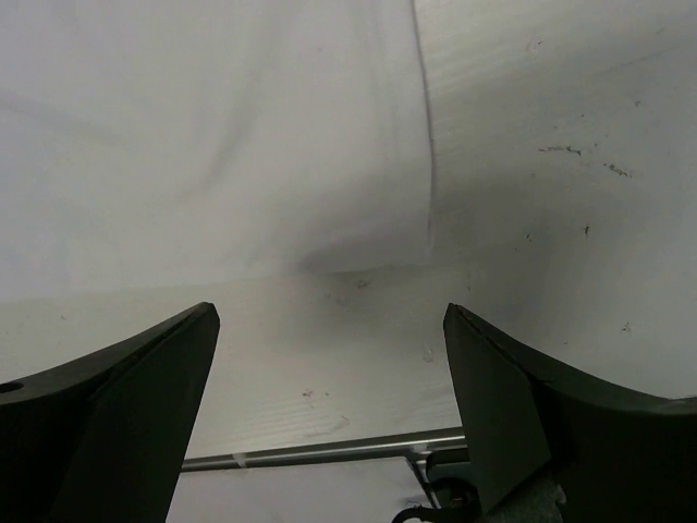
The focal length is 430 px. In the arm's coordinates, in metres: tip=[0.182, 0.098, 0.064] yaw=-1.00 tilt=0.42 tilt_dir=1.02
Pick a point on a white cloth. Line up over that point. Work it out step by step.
White cloth: pixel (202, 141)
Where the gripper would land: (358, 247)
Offset right in the image ≈ -0.069 m
Offset up in the image ≈ 0.044 m
Image right, in the arm's axes = (cos(yaw), sin(yaw)) = (cos(-1.00), sin(-1.00)) = (0.540, -0.841)
Image up, in the arm's axes = (-sin(yaw), cos(yaw)) = (0.841, 0.540)
Move = offset right × image right + offset up × image up = -0.069 × (0.540, -0.841) + 0.044 × (0.841, 0.540) = (0.000, 0.082) m
Goal = tip + move = (0.182, 0.098) + (0.000, 0.082) = (0.182, 0.180) m
Length of the move = √(0.000² + 0.082²) = 0.082 m
Lined up before the move (within 0.02 m)? 0.082 ≥ 0.02, so no
